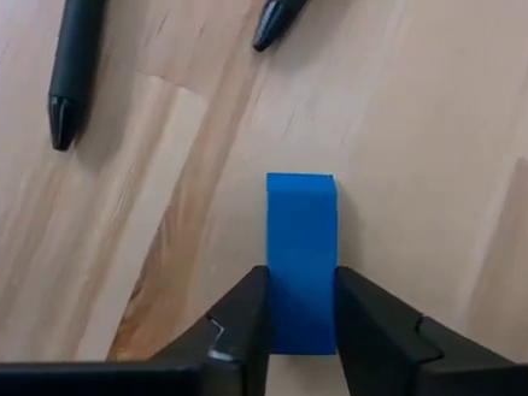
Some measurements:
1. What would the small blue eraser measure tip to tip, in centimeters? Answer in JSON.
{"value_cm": 4.9}
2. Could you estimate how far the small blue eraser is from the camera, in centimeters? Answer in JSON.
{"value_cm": 10.3}
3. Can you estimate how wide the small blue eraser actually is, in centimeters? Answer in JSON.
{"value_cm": 1.8}
